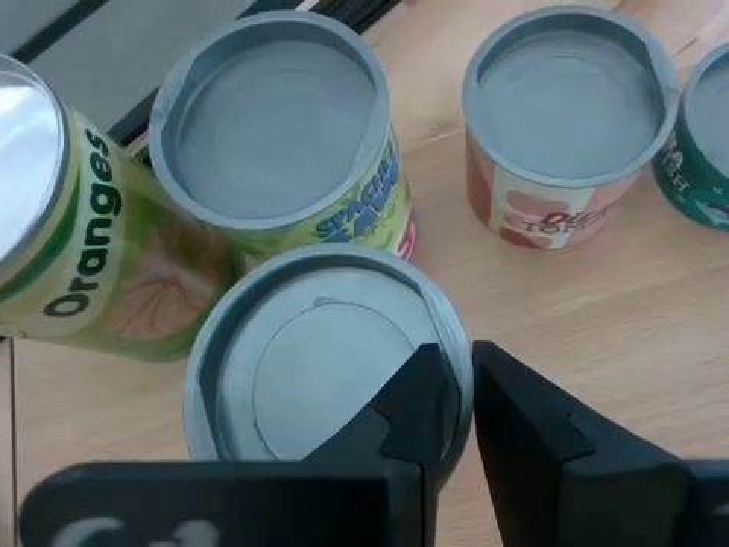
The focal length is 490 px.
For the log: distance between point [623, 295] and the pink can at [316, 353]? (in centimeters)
Around 13.2cm.
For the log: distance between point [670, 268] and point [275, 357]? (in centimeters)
Around 15.8cm.
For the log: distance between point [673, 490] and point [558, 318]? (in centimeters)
Around 16.1cm.
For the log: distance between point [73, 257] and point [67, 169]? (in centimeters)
Around 2.2cm.
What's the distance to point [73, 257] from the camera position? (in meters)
Estimated at 0.131m.
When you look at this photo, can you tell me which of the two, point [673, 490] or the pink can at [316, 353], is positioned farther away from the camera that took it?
the pink can at [316, 353]
